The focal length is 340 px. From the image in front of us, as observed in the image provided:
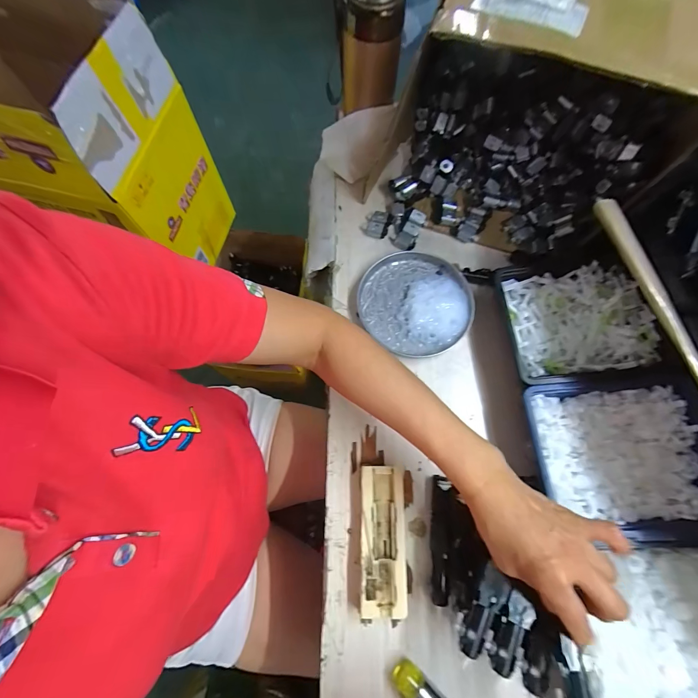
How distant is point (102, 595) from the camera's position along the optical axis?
205 millimetres

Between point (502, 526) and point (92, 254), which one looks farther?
point (502, 526)

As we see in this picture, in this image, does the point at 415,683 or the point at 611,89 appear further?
the point at 611,89

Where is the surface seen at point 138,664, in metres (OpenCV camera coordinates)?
(-0.137, 0.206, 0.219)

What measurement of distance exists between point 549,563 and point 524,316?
0.255 metres

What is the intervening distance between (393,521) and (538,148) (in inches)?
19.96

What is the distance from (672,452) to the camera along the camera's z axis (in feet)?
1.091

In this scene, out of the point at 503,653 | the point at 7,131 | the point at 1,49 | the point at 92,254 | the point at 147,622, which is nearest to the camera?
the point at 92,254

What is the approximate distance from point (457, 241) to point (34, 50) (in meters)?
0.719

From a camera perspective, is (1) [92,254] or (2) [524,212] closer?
(1) [92,254]

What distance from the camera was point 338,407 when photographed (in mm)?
405

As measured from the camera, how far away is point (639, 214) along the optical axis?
1.084 feet

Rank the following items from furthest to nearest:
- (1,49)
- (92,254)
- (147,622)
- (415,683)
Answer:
(1,49), (415,683), (147,622), (92,254)

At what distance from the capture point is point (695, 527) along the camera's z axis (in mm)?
307

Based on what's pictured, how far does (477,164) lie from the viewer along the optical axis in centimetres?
49.0

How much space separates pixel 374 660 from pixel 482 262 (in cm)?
48.3

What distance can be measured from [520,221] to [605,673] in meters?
0.493

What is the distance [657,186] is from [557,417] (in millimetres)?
250

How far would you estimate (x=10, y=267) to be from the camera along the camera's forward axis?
15.2cm

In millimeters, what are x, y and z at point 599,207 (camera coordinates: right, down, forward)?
(236, -133, 317)

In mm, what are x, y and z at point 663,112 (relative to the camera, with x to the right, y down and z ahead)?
(381, -287, 407)

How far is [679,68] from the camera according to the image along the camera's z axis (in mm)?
254

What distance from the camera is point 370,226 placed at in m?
0.472
